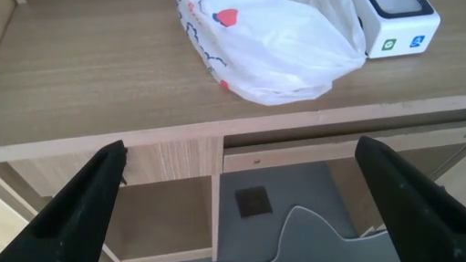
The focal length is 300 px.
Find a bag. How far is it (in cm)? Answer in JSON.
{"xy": [279, 40], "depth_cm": 31.5}
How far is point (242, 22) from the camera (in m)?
0.317
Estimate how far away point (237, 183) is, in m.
1.134
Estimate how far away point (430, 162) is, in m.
0.652
